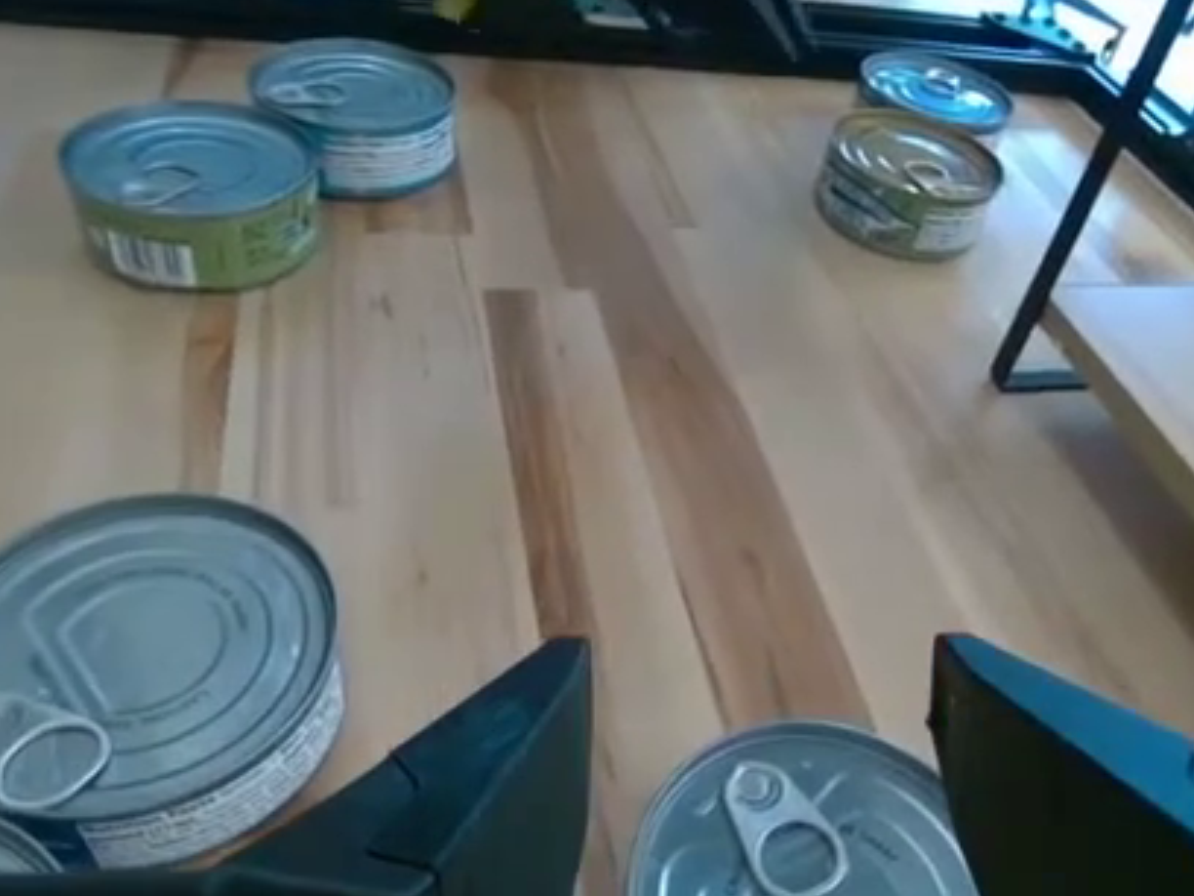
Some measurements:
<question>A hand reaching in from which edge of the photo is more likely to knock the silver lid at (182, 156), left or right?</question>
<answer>left</answer>
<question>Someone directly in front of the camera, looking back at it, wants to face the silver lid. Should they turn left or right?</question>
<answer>right</answer>
